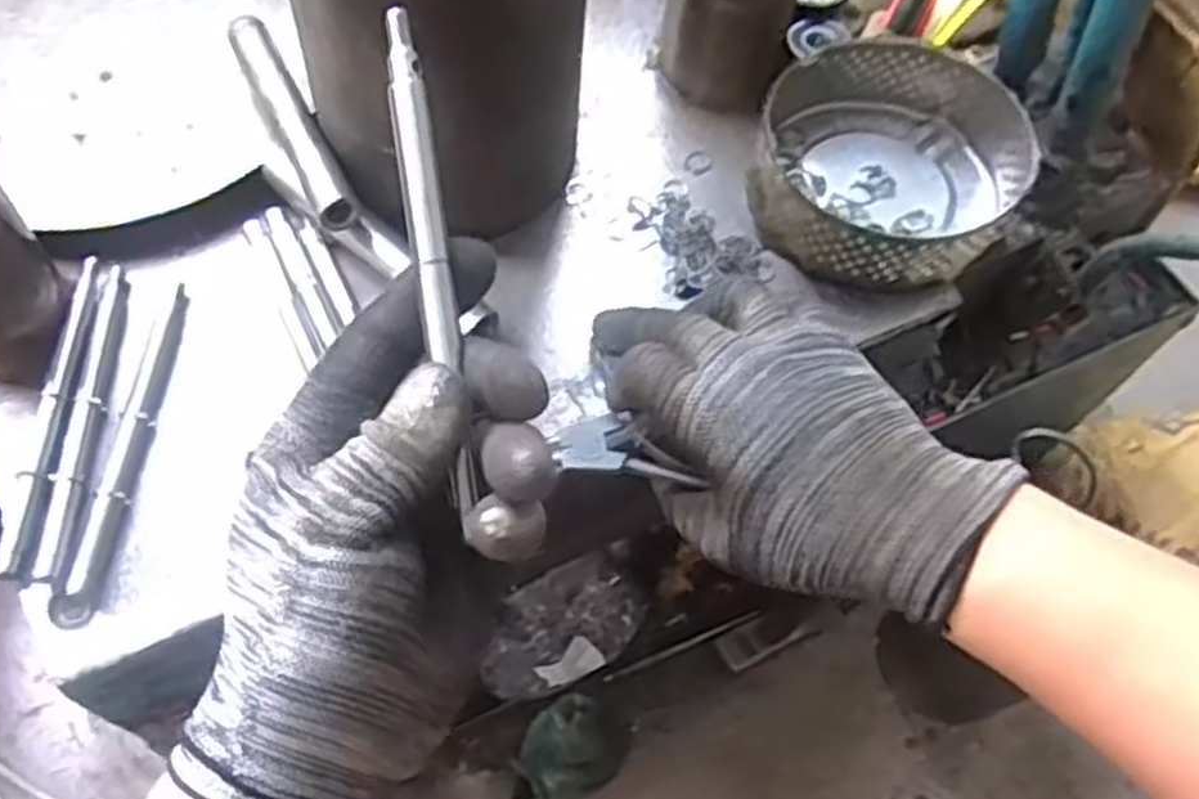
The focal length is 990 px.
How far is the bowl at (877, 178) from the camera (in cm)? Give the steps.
Opposite edges: (751, 165), (1040, 165)
Real size ≈ 14.3 cm
Apparent size = 1040 - 751 = 289 px
Distance from the camera = focal length · real size / apparent size = 990 · 14.3 / 289 = 49.0 cm
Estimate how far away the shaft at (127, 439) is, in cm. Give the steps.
Opposite edges: (188, 294), (62, 629)
Real size ≈ 16.5 cm
Apparent size = √((188 - 62)² + (629 - 294)²) = 358 px
Distance from the camera = focal length · real size / apparent size = 990 · 16.5 / 358 = 45.6 cm
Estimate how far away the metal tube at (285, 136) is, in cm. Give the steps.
Opposite edges: (234, 17), (343, 228)
Real size ≈ 11.9 cm
Apparent size = √((343 - 234)² + (228 - 17)²) = 237 px
Distance from the camera = focal length · real size / apparent size = 990 · 11.9 / 237 = 49.7 cm
